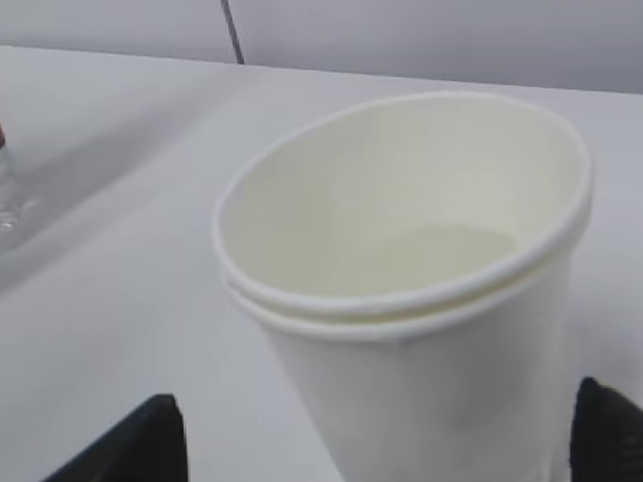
to point at the cup at pixel column 409, row 327 how must the gripper move in left right and up down

Correction is 0.6 centimetres to the right and 1.6 centimetres up.

What forward distance along the gripper's pointing direction separates the fingertips from the cup at pixel column 409, row 327?

0.8 centimetres along the approach axis.

